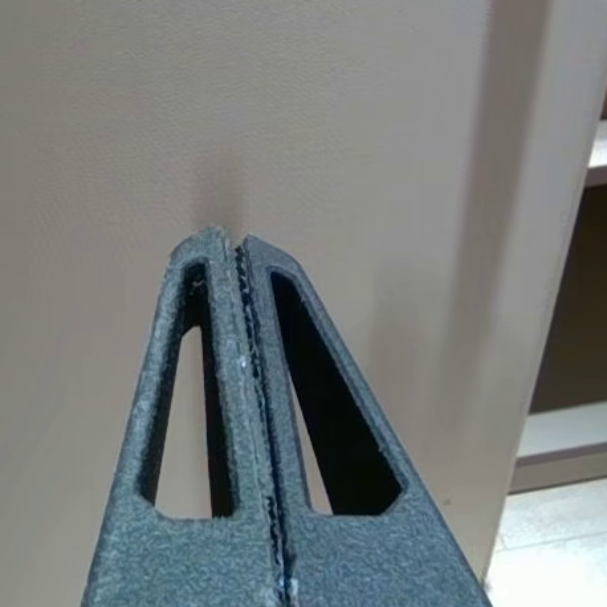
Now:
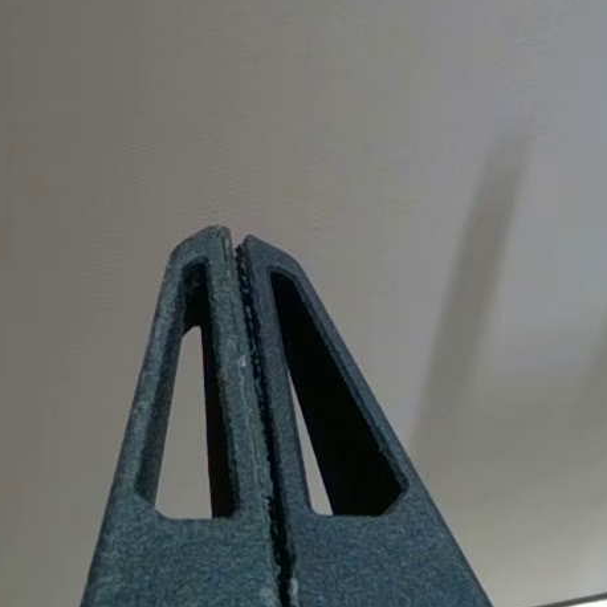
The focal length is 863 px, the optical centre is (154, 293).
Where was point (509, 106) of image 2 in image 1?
[208, 136]
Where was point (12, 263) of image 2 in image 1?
out of view
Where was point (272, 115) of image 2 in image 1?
out of view
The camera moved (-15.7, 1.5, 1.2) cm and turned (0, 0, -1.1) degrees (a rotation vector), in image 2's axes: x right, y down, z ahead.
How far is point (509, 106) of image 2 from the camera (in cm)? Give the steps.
Match in image 1: (208, 136)
Lens distortion: small
Corrected for the turn = (208, 136) rotated by (0, 0, 1.1) degrees = (211, 137)
Parallax in x = 211 − 509 = -298 px
Pixels from centre = 211 − 154 = 57 px
Depth = (focal length × move right − pixels from centre × move ahead) / parallax = (863 × (-15.7) − 57 × 1.2) / (-298) = (-13549.1 − 68.4) / (-298) = -13617.5 / (-298) = 45.7 cm
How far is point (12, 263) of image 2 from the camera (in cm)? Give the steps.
Match in image 1: out of view, so can't triangulate
Depth by eye ≈ 47.2 cm
